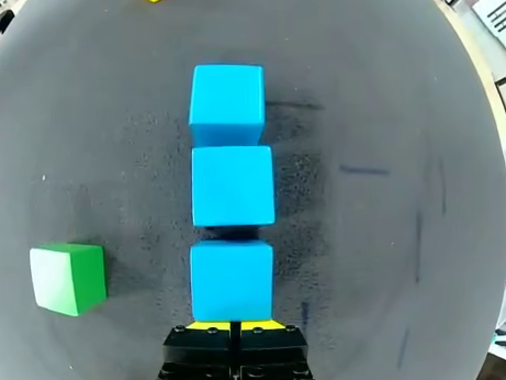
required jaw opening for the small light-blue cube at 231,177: 3cm
